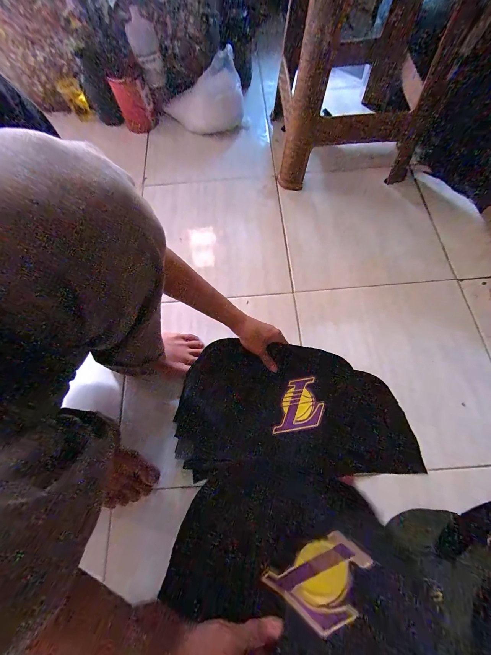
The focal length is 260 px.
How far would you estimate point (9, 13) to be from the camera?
710mm

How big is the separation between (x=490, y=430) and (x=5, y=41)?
157.5cm

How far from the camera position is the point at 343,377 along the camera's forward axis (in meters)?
0.534

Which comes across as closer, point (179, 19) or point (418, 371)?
point (418, 371)

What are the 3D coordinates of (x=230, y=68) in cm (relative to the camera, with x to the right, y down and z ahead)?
(-4.6, -79.6, 79.7)

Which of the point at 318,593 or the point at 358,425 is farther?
the point at 358,425

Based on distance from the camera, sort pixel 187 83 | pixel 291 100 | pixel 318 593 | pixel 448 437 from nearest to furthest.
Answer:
1. pixel 318 593
2. pixel 448 437
3. pixel 291 100
4. pixel 187 83

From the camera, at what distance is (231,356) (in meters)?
0.556

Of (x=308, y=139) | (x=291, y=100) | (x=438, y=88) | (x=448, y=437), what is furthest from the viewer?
(x=308, y=139)

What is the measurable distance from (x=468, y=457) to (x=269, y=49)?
50.19 inches

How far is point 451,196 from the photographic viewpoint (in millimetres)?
735

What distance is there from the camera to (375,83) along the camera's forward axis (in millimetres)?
797

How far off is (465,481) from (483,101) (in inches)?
30.02

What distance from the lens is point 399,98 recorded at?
0.786m

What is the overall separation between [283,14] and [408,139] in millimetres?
514

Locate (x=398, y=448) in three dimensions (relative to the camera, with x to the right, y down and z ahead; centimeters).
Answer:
(29.9, 23.5, 50.6)

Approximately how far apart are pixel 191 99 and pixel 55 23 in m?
0.394

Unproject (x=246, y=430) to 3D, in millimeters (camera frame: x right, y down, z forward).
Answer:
(2, 208, 526)

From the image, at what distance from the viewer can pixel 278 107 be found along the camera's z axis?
75.6 cm

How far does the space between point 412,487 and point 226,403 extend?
37.8cm

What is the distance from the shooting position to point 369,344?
1.906 feet

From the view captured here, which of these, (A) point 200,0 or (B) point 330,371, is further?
(A) point 200,0

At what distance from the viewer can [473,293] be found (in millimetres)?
643
